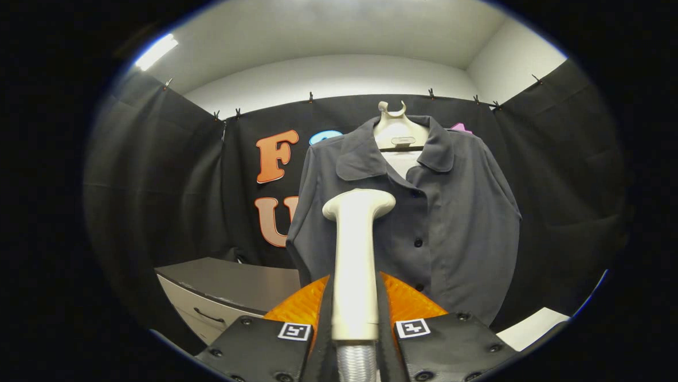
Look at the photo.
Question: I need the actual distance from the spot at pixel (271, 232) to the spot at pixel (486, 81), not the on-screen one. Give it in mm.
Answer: 2871 millimeters

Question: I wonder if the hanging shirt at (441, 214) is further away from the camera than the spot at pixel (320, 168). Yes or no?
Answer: no

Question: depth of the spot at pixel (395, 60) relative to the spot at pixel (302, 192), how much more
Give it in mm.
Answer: 1308 millimeters

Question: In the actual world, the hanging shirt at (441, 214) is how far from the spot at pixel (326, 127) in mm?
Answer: 983 millimeters

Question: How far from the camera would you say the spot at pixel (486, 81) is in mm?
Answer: 1355 millimeters

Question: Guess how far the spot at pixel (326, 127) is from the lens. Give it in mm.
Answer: 1103 millimeters

